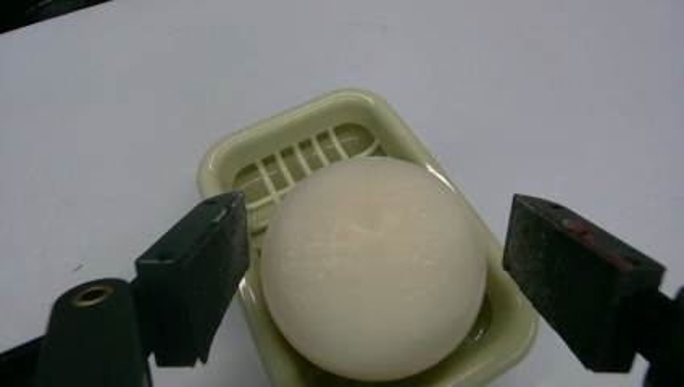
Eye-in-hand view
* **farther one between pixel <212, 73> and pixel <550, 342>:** Pixel <212, 73>.
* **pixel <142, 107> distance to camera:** 19.5 cm.
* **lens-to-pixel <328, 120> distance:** 15.3 cm.
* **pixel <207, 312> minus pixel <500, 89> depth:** -12.2 cm.
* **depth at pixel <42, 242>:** 15.8 cm.
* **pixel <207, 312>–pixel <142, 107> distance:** 16.6 cm.
